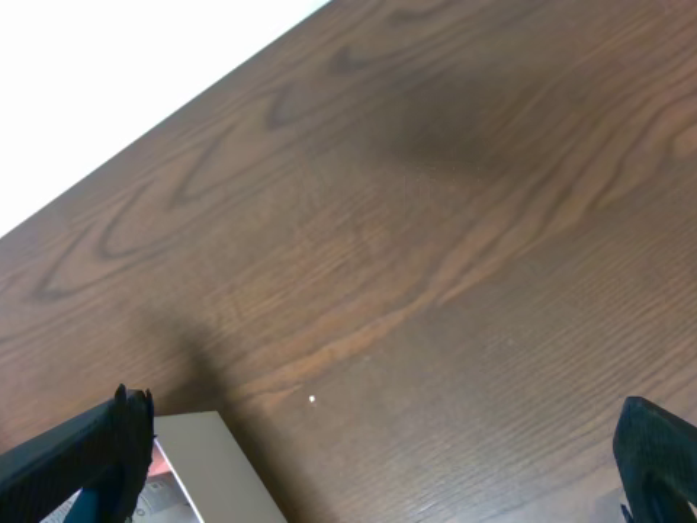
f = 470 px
what is distance of the surface at (490,395) to the camera
Answer in cm. Say it as you would aloud.
Thirty-seven centimetres.

Give me the depth of the surface at (186,121). Answer in cm. Say it as you would aloud.
Fifty-five centimetres.

Say the depth of the surface at (543,66). Answer in cm. Say it as you would aloud.
Forty-two centimetres.

Estimate the distance between the camera and the surface at (186,51). Answer in cm. Say it as you would aloud.
Fifty-two centimetres.

nearer the camera? the surface at (48,426) or the surface at (462,204)
The surface at (462,204).

